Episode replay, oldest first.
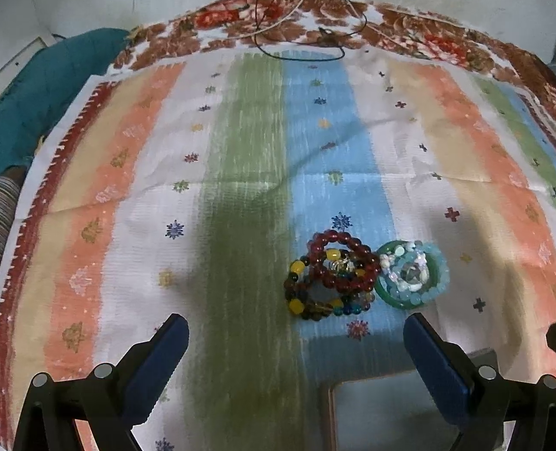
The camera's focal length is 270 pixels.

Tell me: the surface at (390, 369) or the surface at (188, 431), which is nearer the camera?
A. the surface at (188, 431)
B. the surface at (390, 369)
A
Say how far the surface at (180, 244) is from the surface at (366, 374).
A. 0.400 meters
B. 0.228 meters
B
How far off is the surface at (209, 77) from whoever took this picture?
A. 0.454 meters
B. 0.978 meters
A
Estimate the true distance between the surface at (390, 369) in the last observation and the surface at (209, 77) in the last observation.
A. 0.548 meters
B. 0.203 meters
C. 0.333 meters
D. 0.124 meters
A
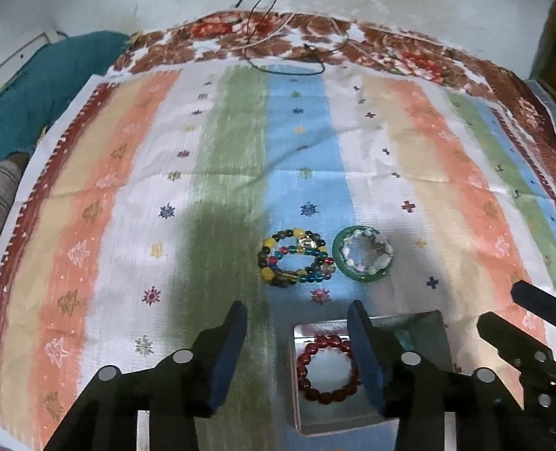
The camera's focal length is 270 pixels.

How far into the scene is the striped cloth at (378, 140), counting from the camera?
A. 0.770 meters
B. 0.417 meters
B
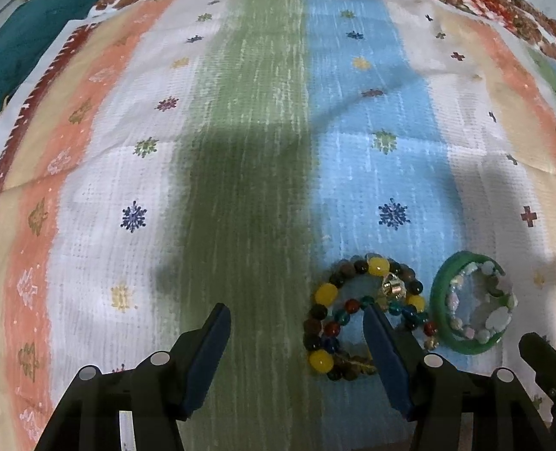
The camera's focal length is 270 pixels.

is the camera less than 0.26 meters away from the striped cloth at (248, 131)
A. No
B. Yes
B
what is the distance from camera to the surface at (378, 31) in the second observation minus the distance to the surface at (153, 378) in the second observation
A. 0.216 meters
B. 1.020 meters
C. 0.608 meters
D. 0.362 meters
C
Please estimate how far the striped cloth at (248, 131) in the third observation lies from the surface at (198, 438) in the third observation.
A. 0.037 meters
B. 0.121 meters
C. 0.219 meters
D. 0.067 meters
C
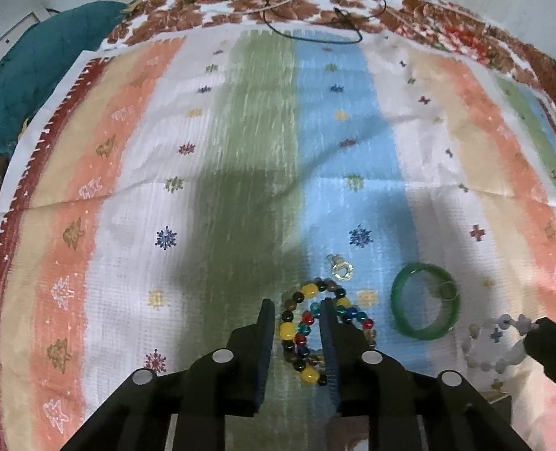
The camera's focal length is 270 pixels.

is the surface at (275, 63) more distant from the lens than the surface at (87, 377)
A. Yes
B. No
A
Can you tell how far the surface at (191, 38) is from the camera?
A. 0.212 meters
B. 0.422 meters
B
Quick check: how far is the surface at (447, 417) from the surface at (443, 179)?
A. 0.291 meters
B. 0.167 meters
A
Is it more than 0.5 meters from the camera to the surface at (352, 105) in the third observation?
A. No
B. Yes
A
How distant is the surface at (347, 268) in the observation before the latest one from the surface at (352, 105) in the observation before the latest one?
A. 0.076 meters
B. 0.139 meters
B
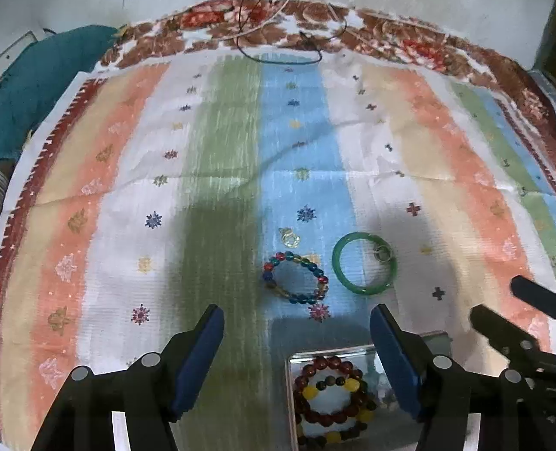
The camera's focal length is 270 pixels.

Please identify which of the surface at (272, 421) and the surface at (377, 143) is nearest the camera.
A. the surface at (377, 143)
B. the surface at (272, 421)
B
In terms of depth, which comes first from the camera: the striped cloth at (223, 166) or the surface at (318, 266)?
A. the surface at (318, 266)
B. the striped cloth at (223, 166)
A
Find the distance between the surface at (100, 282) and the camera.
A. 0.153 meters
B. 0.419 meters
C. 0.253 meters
C
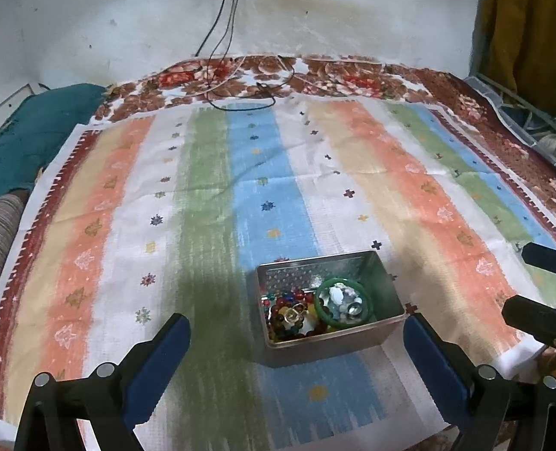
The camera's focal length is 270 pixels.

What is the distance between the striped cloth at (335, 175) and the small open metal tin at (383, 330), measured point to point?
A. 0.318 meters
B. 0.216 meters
A
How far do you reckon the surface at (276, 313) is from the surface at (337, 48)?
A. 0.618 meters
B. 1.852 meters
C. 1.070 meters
C
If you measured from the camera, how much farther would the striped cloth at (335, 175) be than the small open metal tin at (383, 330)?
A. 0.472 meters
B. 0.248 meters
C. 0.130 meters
B
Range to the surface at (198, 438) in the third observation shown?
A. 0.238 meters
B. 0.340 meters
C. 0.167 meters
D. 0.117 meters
D
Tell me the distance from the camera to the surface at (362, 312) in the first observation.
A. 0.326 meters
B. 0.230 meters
B
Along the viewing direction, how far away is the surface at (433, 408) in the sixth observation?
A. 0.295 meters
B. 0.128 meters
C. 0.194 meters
C
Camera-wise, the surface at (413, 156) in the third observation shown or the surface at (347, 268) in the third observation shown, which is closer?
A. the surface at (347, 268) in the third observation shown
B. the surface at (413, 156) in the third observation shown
A
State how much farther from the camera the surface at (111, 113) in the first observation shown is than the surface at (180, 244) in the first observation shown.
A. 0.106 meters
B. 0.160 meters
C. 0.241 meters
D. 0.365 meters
B
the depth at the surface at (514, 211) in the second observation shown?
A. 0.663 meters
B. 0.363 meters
B
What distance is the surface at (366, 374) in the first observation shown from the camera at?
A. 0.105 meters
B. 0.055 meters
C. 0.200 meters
C
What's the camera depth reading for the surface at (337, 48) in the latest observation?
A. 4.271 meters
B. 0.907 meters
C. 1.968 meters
B
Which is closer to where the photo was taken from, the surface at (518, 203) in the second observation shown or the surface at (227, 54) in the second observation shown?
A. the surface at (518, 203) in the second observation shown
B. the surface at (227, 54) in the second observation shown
A
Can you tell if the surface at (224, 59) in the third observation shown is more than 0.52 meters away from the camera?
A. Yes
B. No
B
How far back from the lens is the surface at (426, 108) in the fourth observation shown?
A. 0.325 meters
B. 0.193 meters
A
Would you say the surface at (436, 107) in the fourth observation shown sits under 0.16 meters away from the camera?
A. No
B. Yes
A
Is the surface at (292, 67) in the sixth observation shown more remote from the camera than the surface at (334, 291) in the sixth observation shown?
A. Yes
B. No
A
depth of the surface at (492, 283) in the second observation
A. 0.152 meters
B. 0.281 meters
B
